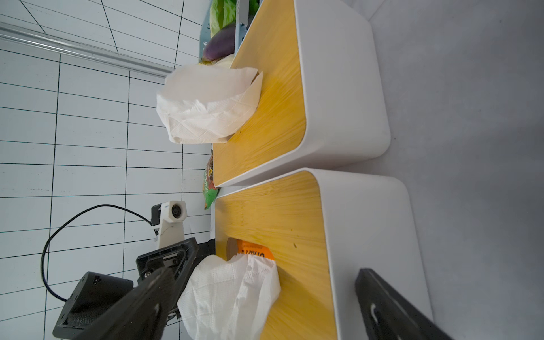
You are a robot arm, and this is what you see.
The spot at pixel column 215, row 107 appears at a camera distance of six inches.
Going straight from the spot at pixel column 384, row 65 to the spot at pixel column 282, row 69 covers four inches.
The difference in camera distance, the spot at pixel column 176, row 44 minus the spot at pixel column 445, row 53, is nineteen inches.
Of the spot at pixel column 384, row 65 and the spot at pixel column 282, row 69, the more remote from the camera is the spot at pixel column 384, row 65.
